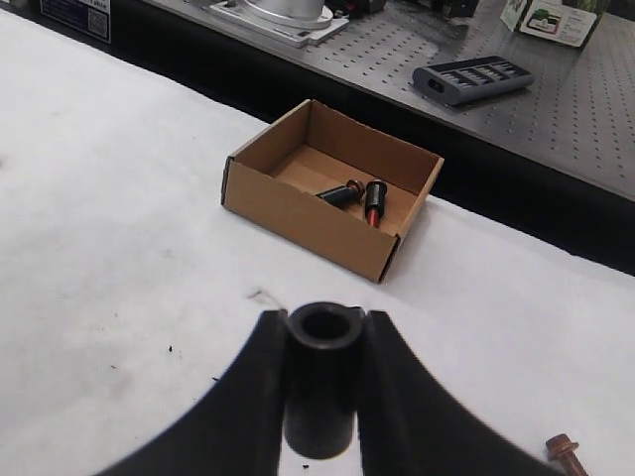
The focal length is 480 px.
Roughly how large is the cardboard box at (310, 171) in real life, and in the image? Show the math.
Physical size ≈ 15.2 cm
Endpoints: (250, 141), (412, 222)
Size in the image = √((412 − 250)² + (222 − 141)²) = 181 px
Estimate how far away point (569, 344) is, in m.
0.386
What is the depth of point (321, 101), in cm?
56.7
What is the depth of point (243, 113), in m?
0.553
